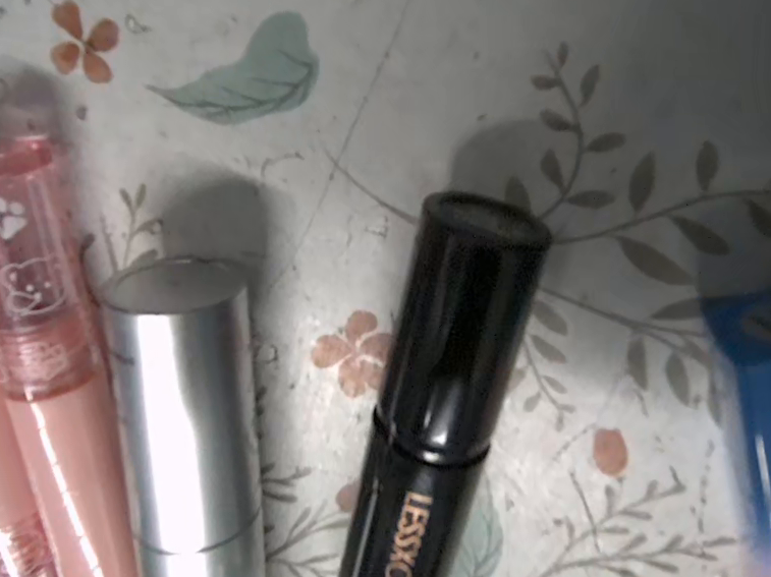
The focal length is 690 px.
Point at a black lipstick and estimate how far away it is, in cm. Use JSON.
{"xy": [484, 244], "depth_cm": 9.7}
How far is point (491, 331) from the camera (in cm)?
10.1
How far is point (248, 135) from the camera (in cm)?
11.4
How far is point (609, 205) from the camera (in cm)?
10.9
